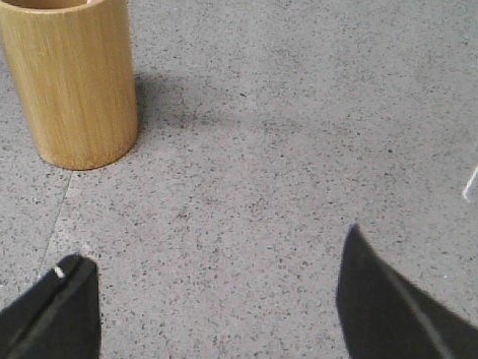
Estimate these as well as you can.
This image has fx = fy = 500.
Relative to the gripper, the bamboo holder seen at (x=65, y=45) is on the left.
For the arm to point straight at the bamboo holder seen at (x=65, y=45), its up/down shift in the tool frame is 0.026m up.
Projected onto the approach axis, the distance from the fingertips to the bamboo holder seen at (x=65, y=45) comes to 0.194m.
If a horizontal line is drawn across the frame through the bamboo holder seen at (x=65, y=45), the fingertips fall below it.
